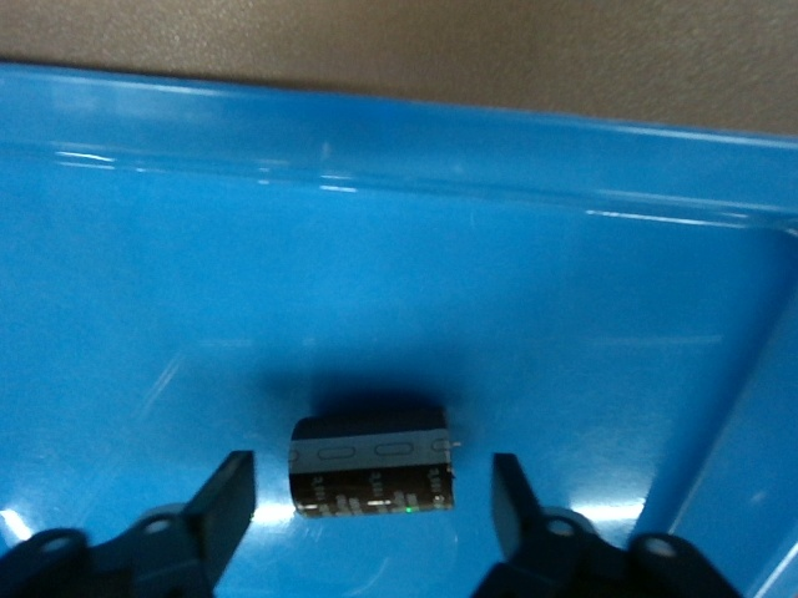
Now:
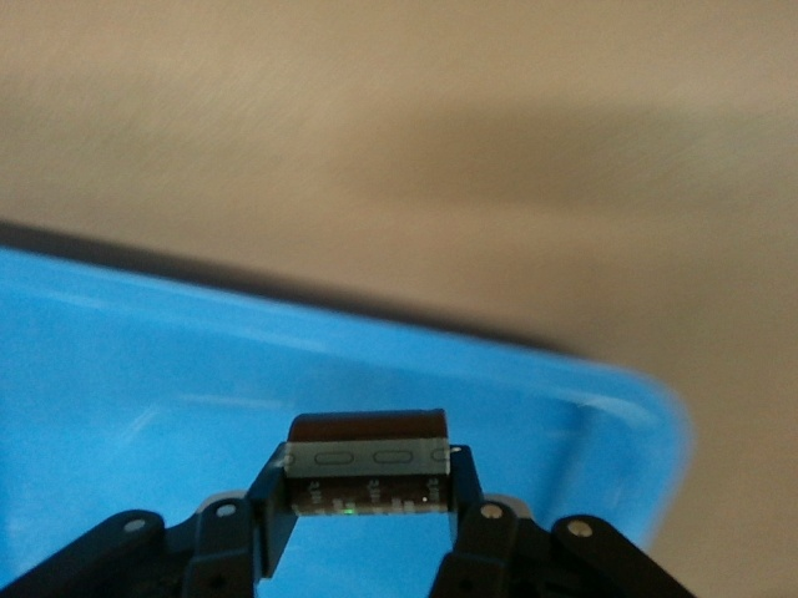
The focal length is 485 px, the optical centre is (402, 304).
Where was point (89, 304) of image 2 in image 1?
[2, 175]
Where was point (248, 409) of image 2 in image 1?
[274, 318]
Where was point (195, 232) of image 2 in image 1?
[144, 20]
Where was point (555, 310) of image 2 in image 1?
[760, 99]
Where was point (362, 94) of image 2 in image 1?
out of view
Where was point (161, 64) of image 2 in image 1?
out of view
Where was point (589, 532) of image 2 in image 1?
on the gripper
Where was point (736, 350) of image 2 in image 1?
out of view
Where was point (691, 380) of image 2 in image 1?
out of view
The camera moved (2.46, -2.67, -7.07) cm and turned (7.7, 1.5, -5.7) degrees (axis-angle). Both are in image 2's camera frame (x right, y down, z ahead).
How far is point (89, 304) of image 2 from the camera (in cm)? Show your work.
In image 1: (2, 175)
Lens distortion: small
Corrected for the turn = (2, 175) rotated by (-7.7, -1.5, 5.7) degrees = (5, 202)
Disparity in y = 202 - 304 = -102 px
Pixels from centre = 202 - 304 = -102 px
Depth = (focal length × move down - pixels from centre × move ahead) / disparity = (485 × (-2.67) - (-102) × (-7.07)) / (-102) = (-1294.95 - 721.14) / (-102) = -2016.09 / (-102) = 19.8 cm
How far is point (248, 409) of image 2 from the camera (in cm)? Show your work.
In image 1: (274, 318)
Lens distortion: small
Corrected for the turn = (274, 318) rotated by (-7.7, -1.5, 5.7) degrees = (255, 370)
Disparity in y = 370 - 409 = -39 px
Pixels from centre = 370 - 304 = 66 px
Depth = (focal length × move down - pixels from centre × move ahead) / disparity = (485 × (-2.67) - 66 × (-7.07)) / (-39) = (-1294.95 - (-466.62)) / (-39) = -828.33 / (-39) = 21.2 cm
